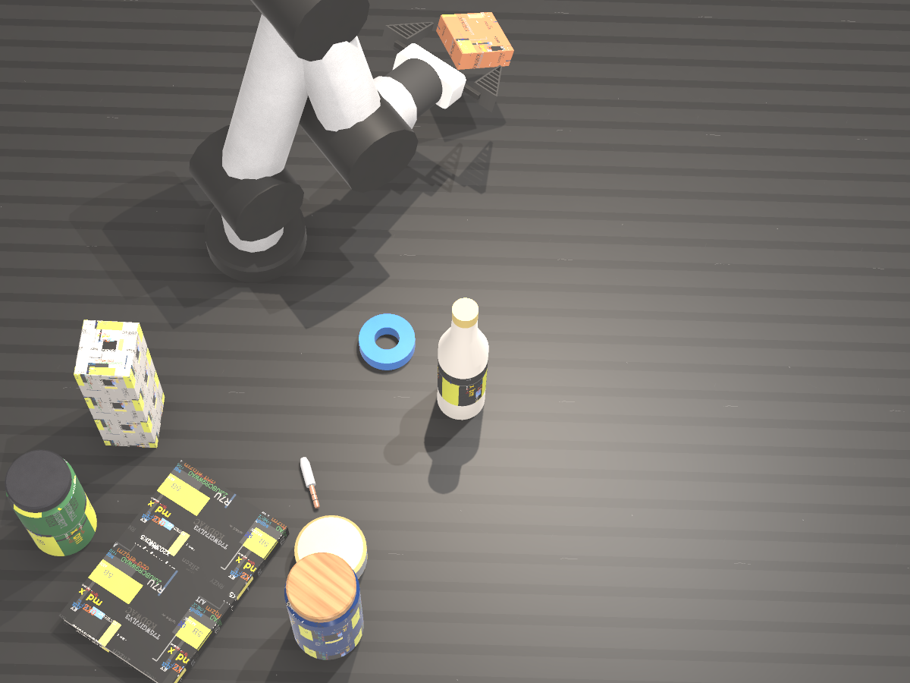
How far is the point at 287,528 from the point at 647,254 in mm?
604

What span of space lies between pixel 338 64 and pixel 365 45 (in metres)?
0.480

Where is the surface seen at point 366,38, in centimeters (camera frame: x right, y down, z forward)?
(-12.7, -43.4, 219.8)

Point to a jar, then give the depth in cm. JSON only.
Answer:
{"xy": [50, 502], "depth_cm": 169.9}

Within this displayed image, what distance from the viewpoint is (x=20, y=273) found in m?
2.008

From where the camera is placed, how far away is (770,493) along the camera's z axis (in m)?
1.882

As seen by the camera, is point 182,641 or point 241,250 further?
point 241,250

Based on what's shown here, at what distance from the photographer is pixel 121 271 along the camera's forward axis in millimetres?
2012

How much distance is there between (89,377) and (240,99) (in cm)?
36.8

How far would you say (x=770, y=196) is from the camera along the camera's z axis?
2.085 m

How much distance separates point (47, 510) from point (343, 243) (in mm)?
552

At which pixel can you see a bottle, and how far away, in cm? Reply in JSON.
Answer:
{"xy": [462, 363], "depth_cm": 179.2}

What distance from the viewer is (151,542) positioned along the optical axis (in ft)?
5.948

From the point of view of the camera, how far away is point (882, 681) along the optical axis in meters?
1.775

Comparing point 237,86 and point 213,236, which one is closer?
point 213,236

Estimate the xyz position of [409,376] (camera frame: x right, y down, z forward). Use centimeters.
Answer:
(-5.8, 4.5, 194.8)

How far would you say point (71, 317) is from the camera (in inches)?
77.91

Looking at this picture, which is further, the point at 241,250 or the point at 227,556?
the point at 241,250

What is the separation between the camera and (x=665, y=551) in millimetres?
1845
